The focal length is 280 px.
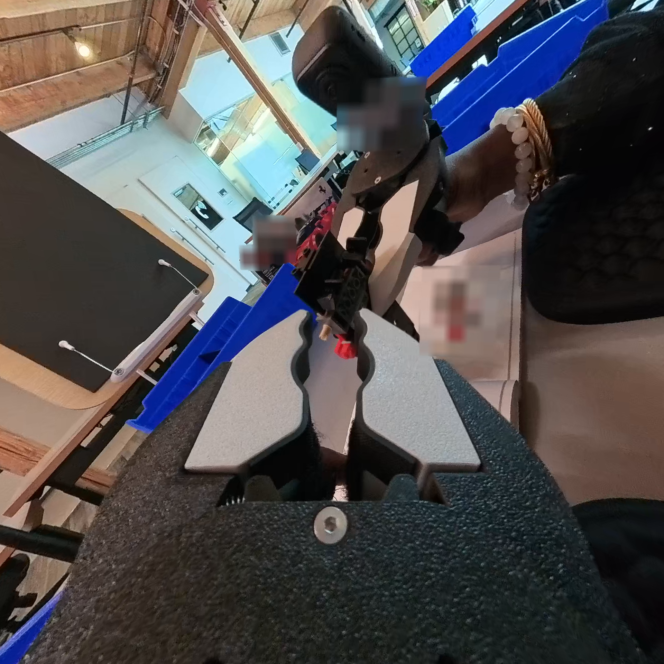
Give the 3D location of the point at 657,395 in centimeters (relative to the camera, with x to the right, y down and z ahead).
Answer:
(15.9, 3.1, 13.6)

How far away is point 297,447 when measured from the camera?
0.233 feet

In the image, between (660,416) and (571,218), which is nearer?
(660,416)

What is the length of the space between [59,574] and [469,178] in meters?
3.763

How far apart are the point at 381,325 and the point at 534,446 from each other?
122mm

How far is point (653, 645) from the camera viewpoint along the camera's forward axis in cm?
8.5

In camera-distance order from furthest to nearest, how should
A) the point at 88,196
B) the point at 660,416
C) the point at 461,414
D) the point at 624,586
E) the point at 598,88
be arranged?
1. the point at 88,196
2. the point at 598,88
3. the point at 660,416
4. the point at 624,586
5. the point at 461,414

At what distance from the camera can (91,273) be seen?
1.580 feet

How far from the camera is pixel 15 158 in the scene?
48.5cm

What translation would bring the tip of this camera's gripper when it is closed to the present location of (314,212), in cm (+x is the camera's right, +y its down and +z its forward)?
(-4.1, -27.2, 50.8)

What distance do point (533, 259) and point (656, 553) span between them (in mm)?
192

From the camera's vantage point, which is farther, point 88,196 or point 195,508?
point 88,196

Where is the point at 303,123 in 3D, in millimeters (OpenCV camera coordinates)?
(-489, -3533, 4715)

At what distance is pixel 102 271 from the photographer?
0.490 m

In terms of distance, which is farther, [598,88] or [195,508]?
[598,88]

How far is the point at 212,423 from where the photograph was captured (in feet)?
0.242

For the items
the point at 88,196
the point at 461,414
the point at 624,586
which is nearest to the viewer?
the point at 461,414

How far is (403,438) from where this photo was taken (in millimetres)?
69

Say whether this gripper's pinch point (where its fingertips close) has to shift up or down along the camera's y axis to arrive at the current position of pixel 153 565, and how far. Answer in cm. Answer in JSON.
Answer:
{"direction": "down", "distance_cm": 4.7}

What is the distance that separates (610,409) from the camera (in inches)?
5.68

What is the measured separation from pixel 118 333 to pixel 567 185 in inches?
24.68

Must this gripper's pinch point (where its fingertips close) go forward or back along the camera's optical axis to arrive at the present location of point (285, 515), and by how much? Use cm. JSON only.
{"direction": "back", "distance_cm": 9.3}

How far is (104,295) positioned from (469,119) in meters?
0.607

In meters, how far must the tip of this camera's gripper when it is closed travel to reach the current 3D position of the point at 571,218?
0.223

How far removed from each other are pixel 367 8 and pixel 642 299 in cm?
706.0

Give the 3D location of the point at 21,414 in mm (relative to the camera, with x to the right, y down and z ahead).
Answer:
(-3543, 942, 3180)

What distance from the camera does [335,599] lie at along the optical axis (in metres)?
0.042
